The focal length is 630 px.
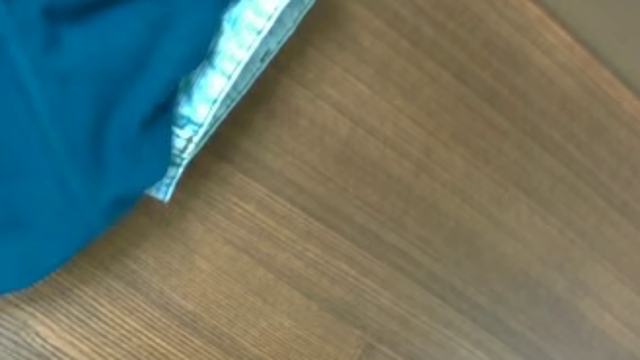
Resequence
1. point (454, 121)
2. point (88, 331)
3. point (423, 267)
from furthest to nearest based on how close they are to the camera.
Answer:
point (454, 121) → point (423, 267) → point (88, 331)

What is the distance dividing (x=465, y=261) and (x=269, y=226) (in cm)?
13.5

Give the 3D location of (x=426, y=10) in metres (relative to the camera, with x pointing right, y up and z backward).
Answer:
(0.071, 0.114, -0.439)

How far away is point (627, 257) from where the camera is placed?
0.474m

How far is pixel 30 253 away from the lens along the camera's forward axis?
256 millimetres

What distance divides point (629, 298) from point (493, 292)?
120mm

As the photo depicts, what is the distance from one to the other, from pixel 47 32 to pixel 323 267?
0.204m

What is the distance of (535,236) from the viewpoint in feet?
1.450

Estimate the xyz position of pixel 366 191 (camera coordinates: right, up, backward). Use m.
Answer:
(0.027, -0.007, -0.392)

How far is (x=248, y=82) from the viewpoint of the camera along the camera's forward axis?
34.3cm

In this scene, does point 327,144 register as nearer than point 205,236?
No

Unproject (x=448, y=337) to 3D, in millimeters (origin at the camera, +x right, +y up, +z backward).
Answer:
(78, -98, -396)

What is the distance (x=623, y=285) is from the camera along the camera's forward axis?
0.467 meters

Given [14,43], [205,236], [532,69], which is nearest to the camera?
[14,43]

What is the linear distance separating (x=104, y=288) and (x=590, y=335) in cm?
32.7

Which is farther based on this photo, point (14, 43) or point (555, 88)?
point (555, 88)

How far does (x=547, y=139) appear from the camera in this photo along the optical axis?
18.22 inches

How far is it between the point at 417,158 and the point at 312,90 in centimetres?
8.1

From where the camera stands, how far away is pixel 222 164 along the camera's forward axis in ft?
1.165

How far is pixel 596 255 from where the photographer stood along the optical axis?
1.514 ft

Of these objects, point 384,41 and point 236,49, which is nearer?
point 236,49

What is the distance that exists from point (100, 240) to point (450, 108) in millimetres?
243

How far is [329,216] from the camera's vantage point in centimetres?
37.8
